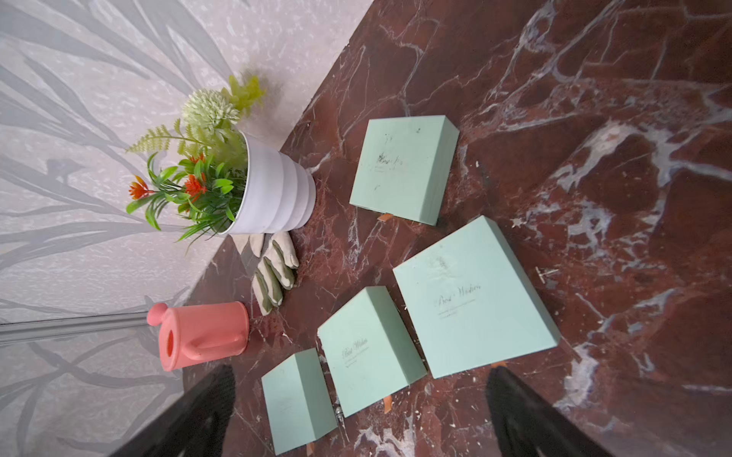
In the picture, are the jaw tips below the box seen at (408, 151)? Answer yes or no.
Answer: Yes.
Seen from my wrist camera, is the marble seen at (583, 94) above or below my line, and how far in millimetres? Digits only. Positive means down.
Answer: -87
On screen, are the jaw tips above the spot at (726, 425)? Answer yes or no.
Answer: Yes.
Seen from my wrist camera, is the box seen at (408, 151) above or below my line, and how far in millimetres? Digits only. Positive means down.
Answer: -40
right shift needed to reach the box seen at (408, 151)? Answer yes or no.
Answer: Yes.
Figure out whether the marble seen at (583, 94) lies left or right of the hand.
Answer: right
